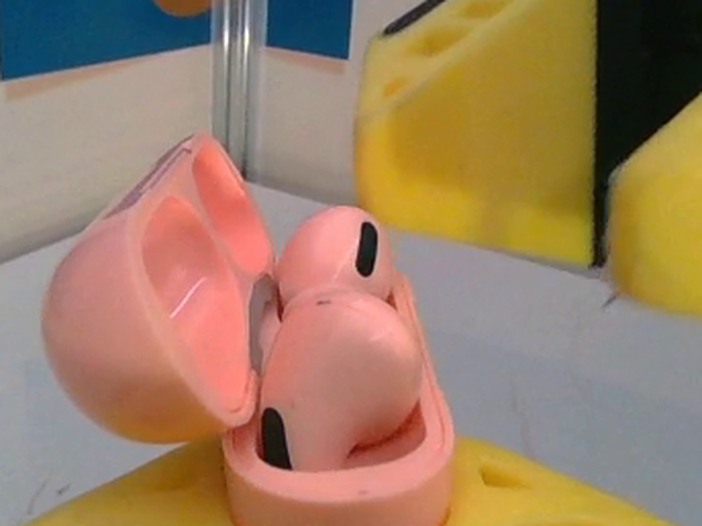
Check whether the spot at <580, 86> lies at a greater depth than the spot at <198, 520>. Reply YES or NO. YES
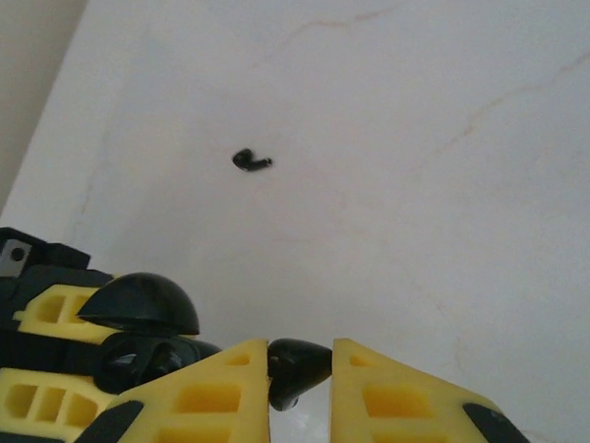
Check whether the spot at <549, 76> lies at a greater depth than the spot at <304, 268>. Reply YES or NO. NO
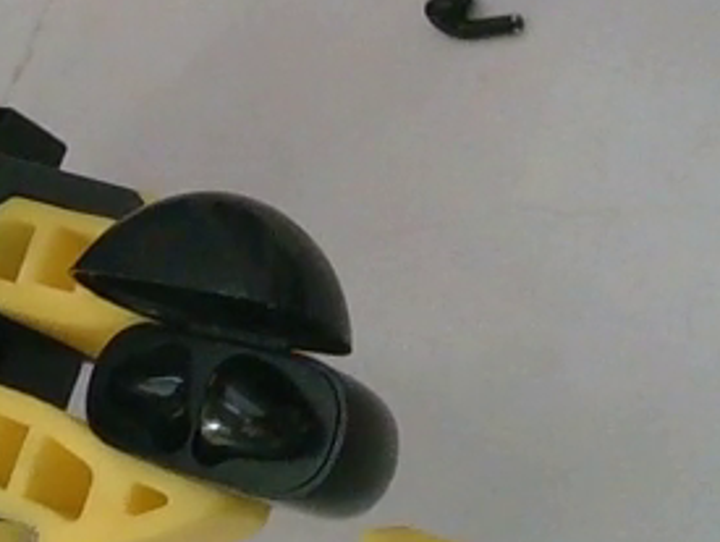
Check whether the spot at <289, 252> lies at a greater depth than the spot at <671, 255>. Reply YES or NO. NO
